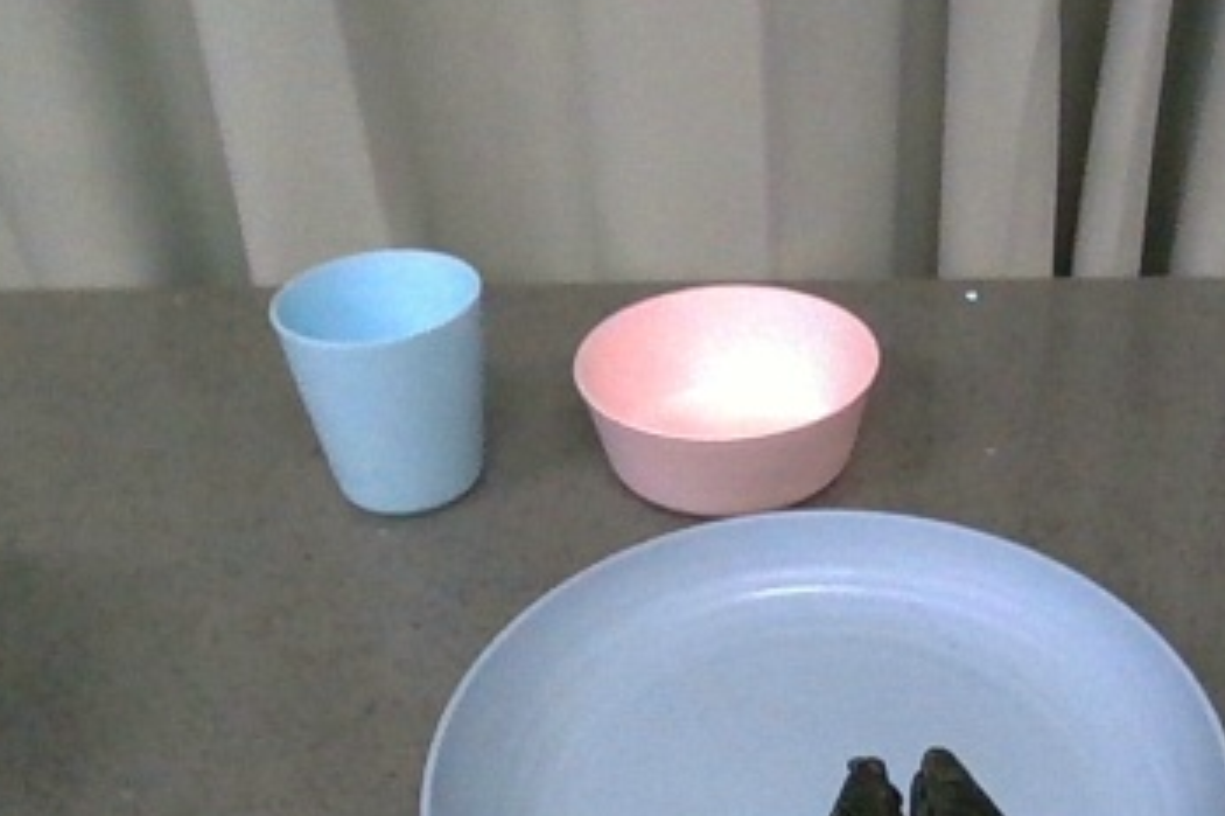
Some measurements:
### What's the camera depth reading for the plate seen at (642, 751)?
Approximately 16.5 inches

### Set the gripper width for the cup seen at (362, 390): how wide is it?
Approximately 2.6 inches

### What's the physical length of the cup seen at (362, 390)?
Approximately 4.1 inches

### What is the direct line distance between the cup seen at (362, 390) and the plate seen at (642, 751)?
Approximately 6.9 inches

